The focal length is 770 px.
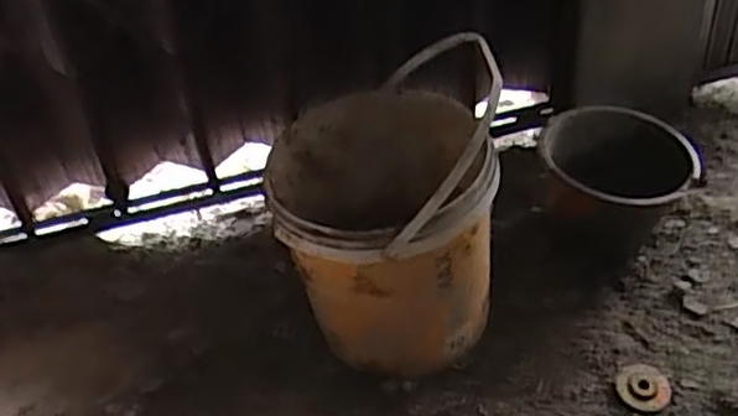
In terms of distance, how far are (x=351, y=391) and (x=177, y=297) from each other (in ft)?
1.151

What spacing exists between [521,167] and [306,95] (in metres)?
0.445

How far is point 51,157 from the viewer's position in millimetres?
1287

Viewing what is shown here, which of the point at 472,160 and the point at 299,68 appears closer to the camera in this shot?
the point at 472,160

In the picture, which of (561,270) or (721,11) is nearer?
(561,270)

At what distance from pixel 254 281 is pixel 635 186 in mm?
642

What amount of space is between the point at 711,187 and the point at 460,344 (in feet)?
2.075

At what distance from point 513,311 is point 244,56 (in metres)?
0.610

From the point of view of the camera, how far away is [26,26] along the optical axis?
110.9 cm

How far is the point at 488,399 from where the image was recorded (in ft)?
3.513

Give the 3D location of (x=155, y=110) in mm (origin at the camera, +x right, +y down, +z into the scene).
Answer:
(-354, -161, 1278)

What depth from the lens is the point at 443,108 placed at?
1.060m

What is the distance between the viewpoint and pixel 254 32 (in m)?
1.265

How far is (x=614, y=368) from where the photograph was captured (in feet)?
3.612

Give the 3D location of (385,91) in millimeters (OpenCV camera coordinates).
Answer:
(24, -169, 1112)

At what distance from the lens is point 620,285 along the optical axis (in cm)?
122.7

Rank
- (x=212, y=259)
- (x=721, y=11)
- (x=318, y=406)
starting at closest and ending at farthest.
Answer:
(x=318, y=406) < (x=212, y=259) < (x=721, y=11)

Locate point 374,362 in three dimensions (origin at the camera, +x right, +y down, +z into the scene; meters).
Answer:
(0.008, 0.220, 1.101)

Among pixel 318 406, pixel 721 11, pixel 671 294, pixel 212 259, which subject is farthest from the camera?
pixel 721 11

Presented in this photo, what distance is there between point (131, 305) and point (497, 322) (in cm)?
58.4

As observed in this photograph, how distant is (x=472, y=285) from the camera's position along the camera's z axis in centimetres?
104.2

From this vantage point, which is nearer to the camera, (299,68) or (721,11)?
(299,68)

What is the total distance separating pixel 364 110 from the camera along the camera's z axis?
3.646 ft
